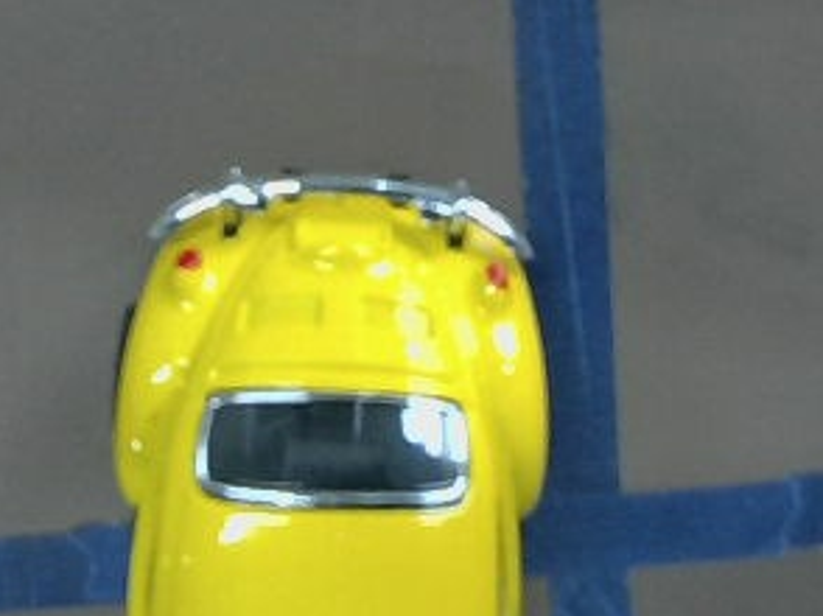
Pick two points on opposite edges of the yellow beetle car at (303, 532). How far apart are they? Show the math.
Physical size: about 3.8 cm
Edge pixels: (136, 529), (519, 537)
Apparent size = sqrt((519 - 136)^2 + (537 - 529)^2) = 383 px
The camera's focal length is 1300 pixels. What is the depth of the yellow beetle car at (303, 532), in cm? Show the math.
Depth = focal length * physical size / apparent size = 1300 * 3.8 / 383 = 12.9 cm
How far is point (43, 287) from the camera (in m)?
0.155
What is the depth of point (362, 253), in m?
0.131
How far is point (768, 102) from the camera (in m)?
0.154
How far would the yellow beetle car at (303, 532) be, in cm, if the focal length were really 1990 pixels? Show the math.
Depth = focal length * physical size / apparent size = 1990 * 3.8 / 383 = 19.7 cm
